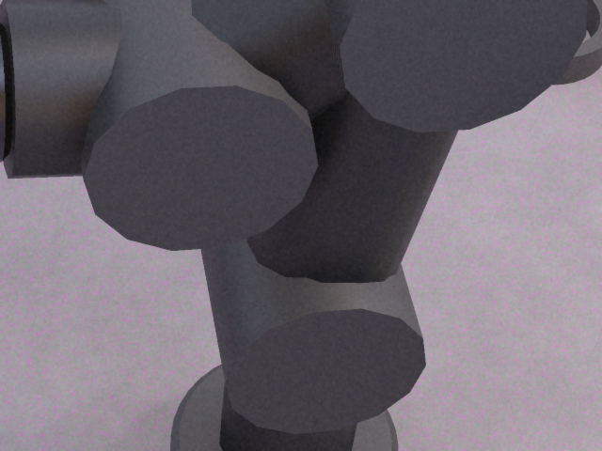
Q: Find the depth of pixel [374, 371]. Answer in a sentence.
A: Relative to the camera, pixel [374, 371] sits at a depth of 66.1 cm.
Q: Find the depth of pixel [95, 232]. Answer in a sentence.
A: Relative to the camera, pixel [95, 232] sits at a depth of 89.9 cm.
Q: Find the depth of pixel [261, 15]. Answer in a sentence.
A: Relative to the camera, pixel [261, 15] sits at a depth of 54.9 cm.
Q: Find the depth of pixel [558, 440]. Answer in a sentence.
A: Relative to the camera, pixel [558, 440] sits at a depth of 82.8 cm.
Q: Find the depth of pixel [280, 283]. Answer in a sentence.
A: Relative to the camera, pixel [280, 283] sits at a depth of 63.8 cm.
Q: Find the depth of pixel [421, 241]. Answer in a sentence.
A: Relative to the camera, pixel [421, 241] sits at a depth of 91.7 cm.
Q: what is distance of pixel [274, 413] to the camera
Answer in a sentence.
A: The range from the camera to pixel [274, 413] is 67.1 cm.
